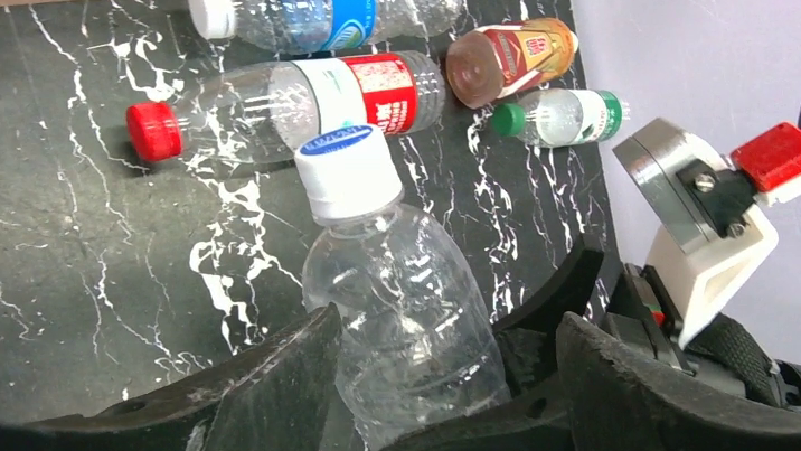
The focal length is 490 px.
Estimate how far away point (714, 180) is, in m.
0.155
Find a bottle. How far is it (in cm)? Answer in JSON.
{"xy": [245, 119], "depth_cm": 31.8}
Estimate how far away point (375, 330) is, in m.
0.179
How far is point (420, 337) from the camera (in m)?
0.180
